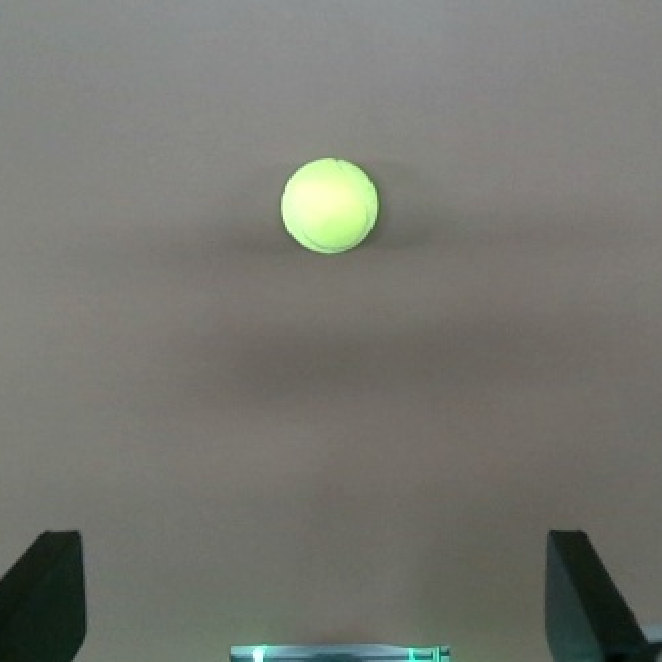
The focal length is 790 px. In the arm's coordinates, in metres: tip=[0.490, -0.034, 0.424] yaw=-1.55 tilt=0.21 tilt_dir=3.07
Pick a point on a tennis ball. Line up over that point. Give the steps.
Tennis ball: at (331, 203)
Going straight down, the gripper lands at: (360, 174)
Offset right in the image ≈ -0.019 m
Offset up in the image ≈ -0.015 m
Image right, in the arm's axes = (cos(yaw), sin(yaw)) = (cos(-1.55), sin(-1.55)) = (0.021, -1.000)
Image up, in the arm's axes = (-sin(yaw), cos(yaw)) = (1.000, 0.021)
Move = offset right × image right + offset up × image up = -0.019 × (0.021, -1.000) + (-0.015) × (1.000, 0.021) = (-0.015, 0.019) m
New position = tip + move = (0.490, -0.034) + (-0.015, 0.019) = (0.475, -0.015) m
Distance to move = √((-0.015)² + 0.019²) = 0.024 m
Lined up before the move (within 0.02 m)? 0.024 ≥ 0.02, so no
